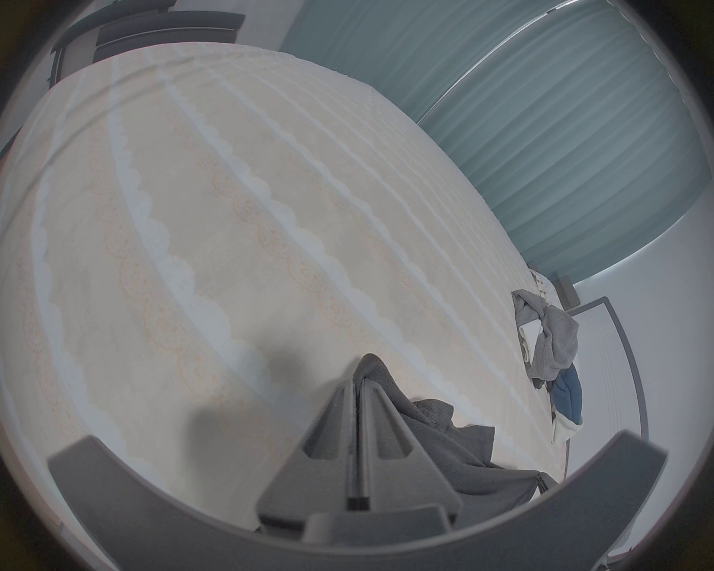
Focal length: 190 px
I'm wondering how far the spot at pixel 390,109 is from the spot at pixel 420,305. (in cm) 90.8 centimeters
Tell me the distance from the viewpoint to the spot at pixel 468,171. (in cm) 107.1 centimeters
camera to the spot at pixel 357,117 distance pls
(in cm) 31.6 centimeters
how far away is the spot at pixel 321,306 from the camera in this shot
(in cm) 11.7 centimeters
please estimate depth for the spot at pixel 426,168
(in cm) 40.2 centimeters
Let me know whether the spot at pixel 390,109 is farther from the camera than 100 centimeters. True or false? False
